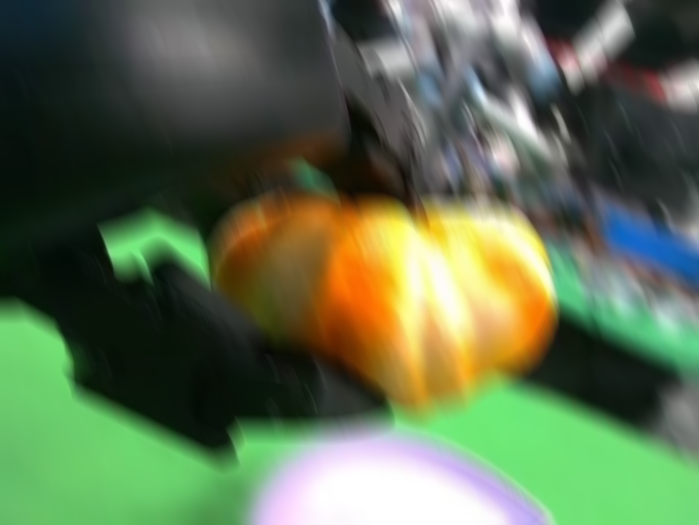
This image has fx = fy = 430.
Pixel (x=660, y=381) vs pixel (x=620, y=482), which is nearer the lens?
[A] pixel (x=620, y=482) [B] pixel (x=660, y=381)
A
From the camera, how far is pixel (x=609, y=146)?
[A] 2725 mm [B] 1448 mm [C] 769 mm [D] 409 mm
A
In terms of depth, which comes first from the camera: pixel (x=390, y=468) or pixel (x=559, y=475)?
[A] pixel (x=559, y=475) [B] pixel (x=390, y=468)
B
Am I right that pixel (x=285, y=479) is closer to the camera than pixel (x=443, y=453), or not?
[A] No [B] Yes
B
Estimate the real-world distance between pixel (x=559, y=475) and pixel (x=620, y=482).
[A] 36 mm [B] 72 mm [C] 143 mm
B
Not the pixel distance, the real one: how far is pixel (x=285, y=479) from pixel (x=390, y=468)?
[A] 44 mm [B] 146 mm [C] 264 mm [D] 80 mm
D
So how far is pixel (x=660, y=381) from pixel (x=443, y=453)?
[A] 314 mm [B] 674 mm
B
